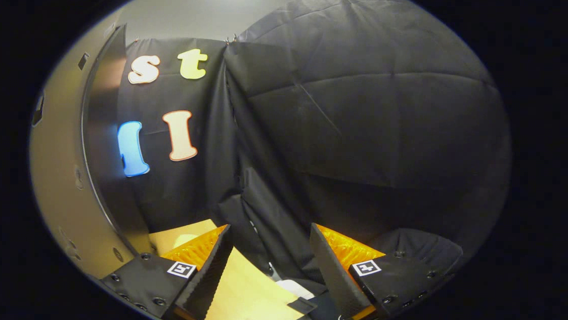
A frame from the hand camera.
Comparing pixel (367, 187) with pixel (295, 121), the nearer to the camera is pixel (367, 187).
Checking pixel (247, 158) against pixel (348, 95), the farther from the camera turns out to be pixel (247, 158).
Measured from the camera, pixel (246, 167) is 987 millimetres away.
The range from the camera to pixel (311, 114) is 535 millimetres.
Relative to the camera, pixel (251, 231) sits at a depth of 993 millimetres.
